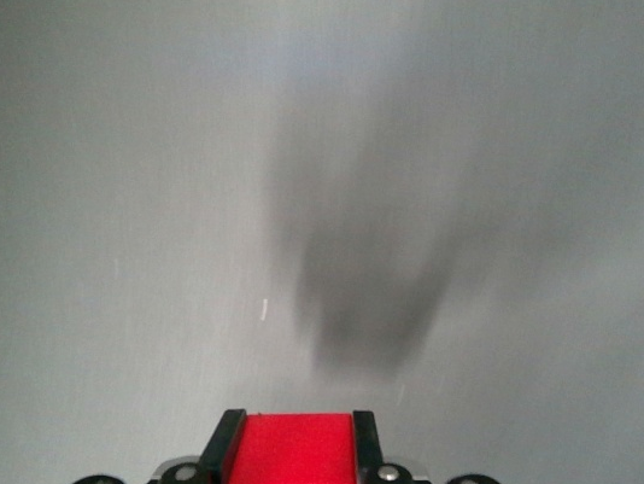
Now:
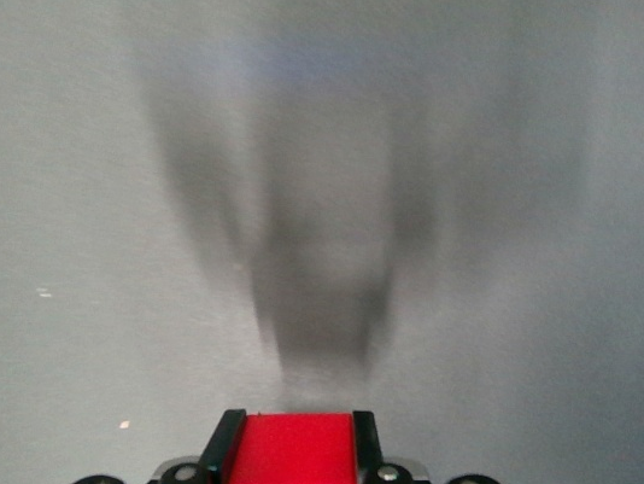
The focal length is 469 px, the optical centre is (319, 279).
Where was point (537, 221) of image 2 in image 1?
out of view
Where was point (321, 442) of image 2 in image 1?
moved
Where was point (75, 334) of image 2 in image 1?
out of view
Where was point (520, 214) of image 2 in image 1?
out of view
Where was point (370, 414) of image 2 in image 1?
on the gripper
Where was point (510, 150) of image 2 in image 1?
out of view
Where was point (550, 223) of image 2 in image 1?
out of view
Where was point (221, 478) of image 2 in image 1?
on the gripper
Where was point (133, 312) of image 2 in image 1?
out of view
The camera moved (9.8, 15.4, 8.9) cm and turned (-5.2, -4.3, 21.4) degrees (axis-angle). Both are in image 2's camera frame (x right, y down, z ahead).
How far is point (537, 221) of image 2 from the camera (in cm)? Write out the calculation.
Same point in image 1: out of view, so can't triangulate
Depth by eye ≈ 16.1 cm
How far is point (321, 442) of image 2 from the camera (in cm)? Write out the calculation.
Same point in image 1: it moved, so can't triangulate
Depth by eye ≈ 13.7 cm
